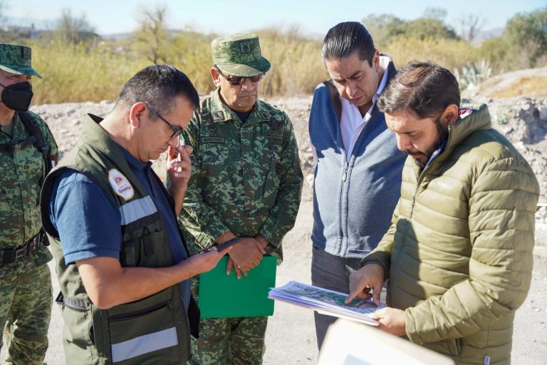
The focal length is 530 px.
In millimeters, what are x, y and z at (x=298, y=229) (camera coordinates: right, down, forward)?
(303, 584, 6488)

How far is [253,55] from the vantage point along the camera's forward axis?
319 centimetres

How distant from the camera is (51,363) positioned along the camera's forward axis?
12.6ft

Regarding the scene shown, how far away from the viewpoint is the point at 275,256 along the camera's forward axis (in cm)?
315

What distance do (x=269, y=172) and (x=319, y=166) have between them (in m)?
0.31

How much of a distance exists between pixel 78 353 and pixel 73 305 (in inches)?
8.4

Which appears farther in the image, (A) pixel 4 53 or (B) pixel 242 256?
(A) pixel 4 53

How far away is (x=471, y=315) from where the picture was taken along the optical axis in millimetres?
1866

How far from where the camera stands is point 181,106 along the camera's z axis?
6.97 feet

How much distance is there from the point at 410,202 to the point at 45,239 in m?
2.51

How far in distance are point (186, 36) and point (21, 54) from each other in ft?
46.3

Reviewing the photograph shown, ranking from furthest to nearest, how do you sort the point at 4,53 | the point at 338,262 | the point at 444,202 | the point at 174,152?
the point at 4,53 → the point at 338,262 → the point at 174,152 → the point at 444,202

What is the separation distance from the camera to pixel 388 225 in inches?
116

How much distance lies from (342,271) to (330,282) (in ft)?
0.41

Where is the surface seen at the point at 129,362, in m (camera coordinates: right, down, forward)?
(-0.56, 0.70, 2.05)

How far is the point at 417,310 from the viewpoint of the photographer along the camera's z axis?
6.48ft

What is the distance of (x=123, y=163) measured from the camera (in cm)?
201

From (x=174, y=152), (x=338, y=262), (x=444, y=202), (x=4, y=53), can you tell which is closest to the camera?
(x=444, y=202)

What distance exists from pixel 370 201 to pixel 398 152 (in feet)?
1.01

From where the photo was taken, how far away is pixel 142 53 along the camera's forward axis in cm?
2262

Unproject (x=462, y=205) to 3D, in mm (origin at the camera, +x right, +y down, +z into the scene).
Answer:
(684, 84, 1904)

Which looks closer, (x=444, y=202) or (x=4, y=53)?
(x=444, y=202)

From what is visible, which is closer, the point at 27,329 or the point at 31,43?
the point at 27,329
